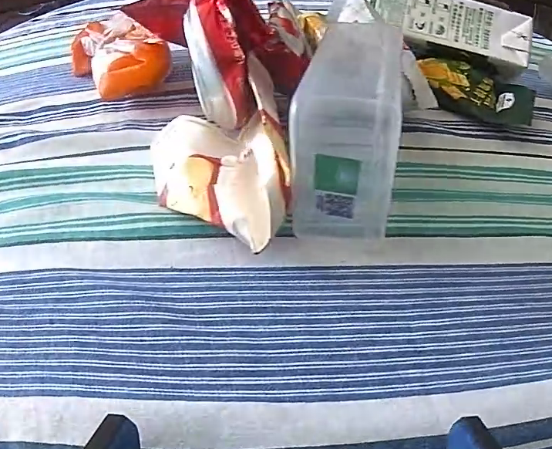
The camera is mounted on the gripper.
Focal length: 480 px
* **closer to camera (point [441, 228] vs point [314, 86]):** Point [314, 86]
* **closer to camera (point [435, 376] vs point [28, 209]):** Point [435, 376]
* **closer to camera (point [223, 447] vs point [259, 177]):** Point [223, 447]
* **depth of point [181, 82]:** 27 cm
* **est. distance point [28, 209] to point [441, 228]:** 17 cm
